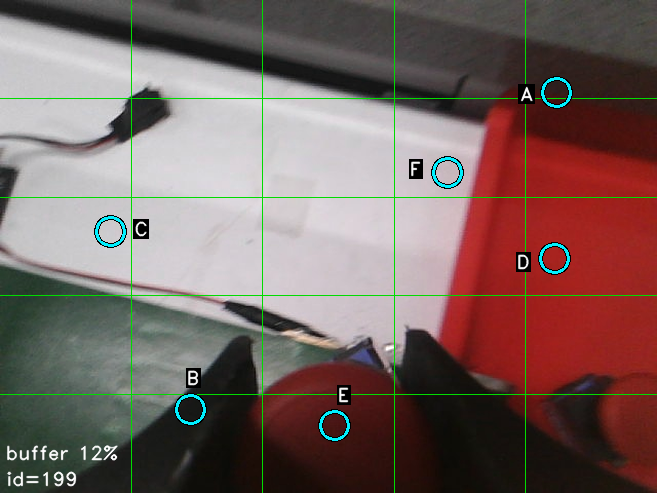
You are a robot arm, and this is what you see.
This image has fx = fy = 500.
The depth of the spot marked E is 3.3 inches.
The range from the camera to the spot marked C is 12.8 inches.
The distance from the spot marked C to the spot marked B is 10.6 inches.
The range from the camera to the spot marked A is 11.3 inches.
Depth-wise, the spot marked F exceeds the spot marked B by 9.9 inches.
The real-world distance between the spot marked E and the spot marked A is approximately 10.5 inches.
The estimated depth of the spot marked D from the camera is 12.1 inches.
